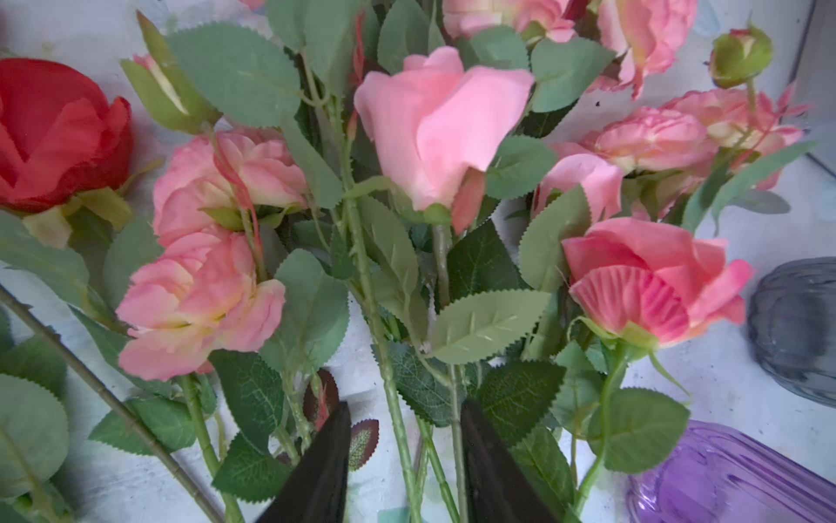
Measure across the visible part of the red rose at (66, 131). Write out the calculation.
Physical size ≈ 5.7 cm
Edge pixels: (66, 66), (66, 200)
Size in pixels = 200 − 66 = 134 px
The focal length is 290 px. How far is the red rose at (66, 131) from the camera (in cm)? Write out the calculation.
Depth = focal length × physical size / size in pixels = 290 × 5.7 / 134 = 12.3 cm
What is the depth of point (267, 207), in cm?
13.5
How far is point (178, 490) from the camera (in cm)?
15.9
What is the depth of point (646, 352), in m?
0.141
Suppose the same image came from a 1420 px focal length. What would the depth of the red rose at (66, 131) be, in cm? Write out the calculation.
Depth = focal length × physical size / size in pixels = 1420 × 5.7 / 134 = 60.4 cm
